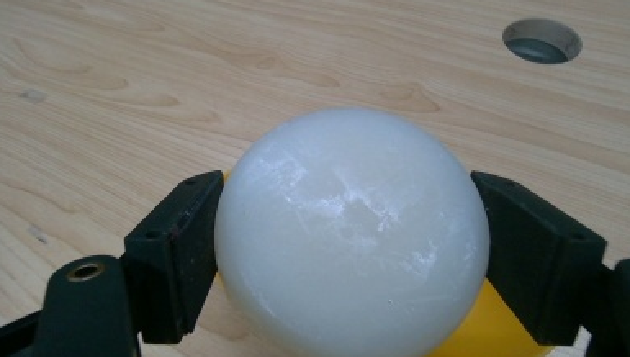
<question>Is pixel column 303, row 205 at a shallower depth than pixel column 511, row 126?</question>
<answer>yes</answer>
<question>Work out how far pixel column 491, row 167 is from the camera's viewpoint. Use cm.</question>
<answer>19.8 cm</answer>
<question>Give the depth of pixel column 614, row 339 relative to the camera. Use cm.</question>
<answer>6.4 cm</answer>
